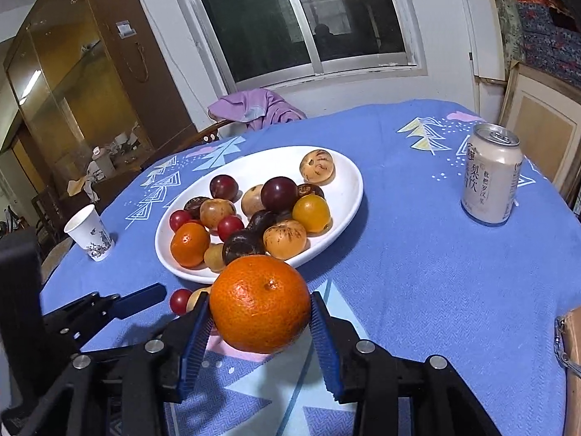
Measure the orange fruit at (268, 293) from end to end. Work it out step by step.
True size ≈ 4.4 cm
Opposite edges: (223, 339), (294, 268)
Apparent size = √((294 - 223)² + (339 - 268)²) = 100 px
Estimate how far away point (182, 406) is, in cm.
16.4
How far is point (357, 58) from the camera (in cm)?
106.9
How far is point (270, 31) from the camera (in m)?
1.103
